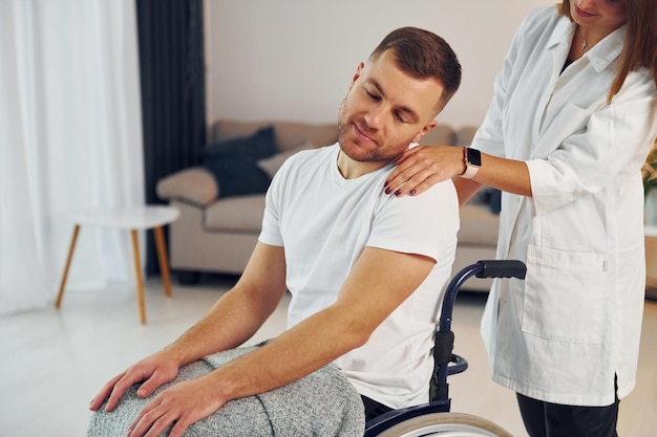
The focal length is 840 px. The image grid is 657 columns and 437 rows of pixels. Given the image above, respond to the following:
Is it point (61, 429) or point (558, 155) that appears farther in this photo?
point (61, 429)

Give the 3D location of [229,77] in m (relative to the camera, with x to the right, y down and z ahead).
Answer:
(-0.61, -0.87, 5.17)

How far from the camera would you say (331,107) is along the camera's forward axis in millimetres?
5012

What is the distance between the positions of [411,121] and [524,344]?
54 cm

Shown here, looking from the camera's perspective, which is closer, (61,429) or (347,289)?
(347,289)

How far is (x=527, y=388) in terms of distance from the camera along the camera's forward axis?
170 centimetres

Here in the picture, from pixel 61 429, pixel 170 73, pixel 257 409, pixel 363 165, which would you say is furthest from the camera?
pixel 170 73

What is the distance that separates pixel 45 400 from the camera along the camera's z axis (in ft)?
9.37

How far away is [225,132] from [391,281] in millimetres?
3649

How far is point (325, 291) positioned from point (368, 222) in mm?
152

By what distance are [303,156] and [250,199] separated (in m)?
2.64

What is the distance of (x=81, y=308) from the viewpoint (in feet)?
12.7

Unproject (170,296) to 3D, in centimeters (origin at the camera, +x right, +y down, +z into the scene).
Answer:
(-77, 38, 412)

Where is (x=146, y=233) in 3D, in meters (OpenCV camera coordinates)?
(-0.98, 0.08, 4.53)

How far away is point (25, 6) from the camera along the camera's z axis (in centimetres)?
374

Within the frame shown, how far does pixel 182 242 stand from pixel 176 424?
3067mm

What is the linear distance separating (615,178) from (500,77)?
37 centimetres

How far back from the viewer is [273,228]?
5.32 ft

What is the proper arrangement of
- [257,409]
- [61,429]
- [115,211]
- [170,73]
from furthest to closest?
[170,73] → [115,211] → [61,429] → [257,409]

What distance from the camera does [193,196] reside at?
164 inches

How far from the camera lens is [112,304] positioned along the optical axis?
156 inches

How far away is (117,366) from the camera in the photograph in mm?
3166

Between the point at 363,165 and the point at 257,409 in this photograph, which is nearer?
the point at 257,409
